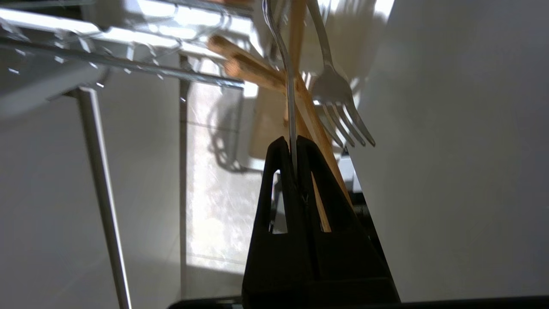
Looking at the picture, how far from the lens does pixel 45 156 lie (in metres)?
0.340

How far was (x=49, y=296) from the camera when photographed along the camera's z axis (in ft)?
1.290

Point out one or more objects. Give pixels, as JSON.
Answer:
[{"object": "fork", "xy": [339, 98]}, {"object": "thin metal utensil handle", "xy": [287, 64]}]
